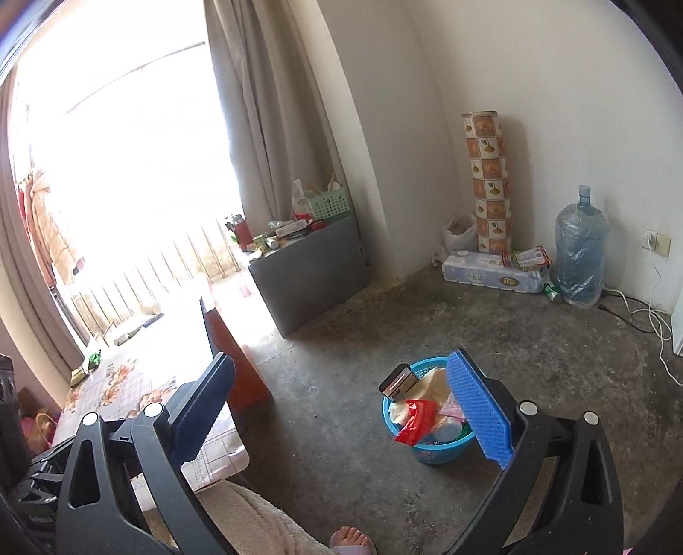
Compute the depth of the spot at (x=521, y=404) in camera coordinates. Round it.
Answer:
6 cm.
Guess how far the spot at (x=484, y=81) is from the lens. Round it.
Answer:
87 cm.
What is the true 3D distance from the spot at (x=305, y=470) to the spot at (x=484, y=81)? Round it.
Answer:
178 cm.
